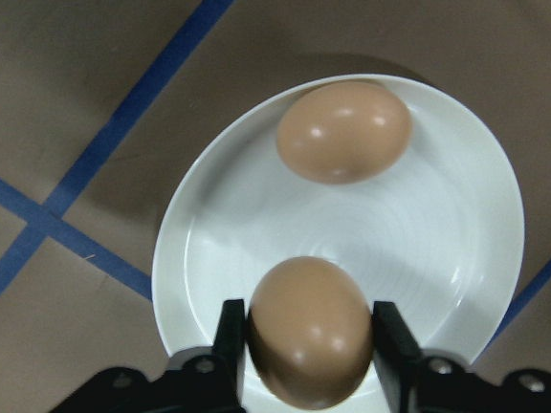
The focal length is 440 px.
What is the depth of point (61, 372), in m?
0.22
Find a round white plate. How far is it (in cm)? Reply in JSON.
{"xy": [493, 242], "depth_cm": 23.4}
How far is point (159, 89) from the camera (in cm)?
19.5
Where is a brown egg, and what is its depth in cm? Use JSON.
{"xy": [311, 332], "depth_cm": 13.0}
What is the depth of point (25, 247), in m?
0.20
